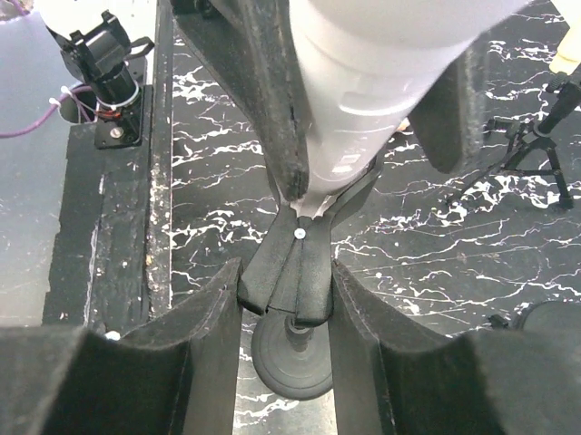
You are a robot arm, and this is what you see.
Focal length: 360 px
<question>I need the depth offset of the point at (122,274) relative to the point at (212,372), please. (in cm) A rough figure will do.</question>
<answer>About 37 centimetres.</answer>
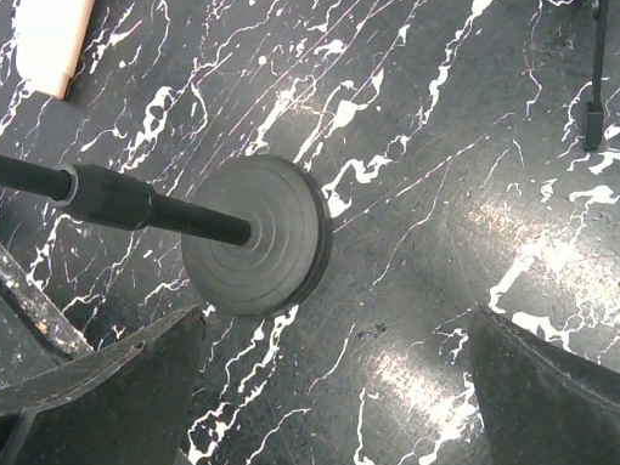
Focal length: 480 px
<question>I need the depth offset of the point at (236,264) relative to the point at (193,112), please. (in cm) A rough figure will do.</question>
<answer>About -6 centimetres.</answer>
